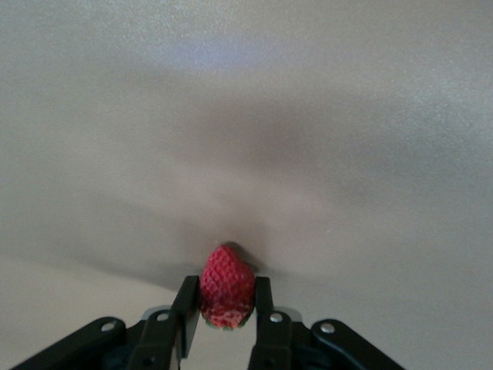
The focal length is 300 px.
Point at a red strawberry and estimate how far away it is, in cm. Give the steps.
Pixel: (226, 279)
Edges: (227, 246), (227, 327)
Size in the image = 327 - 246 = 81 px
True size ~ 3.8 cm
Distance from the camera = focal length * true size / size in the image = 300 * 3.8 / 81 = 14.1 cm
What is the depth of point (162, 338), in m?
0.104
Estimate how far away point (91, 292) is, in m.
0.173
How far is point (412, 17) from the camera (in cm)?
11.3
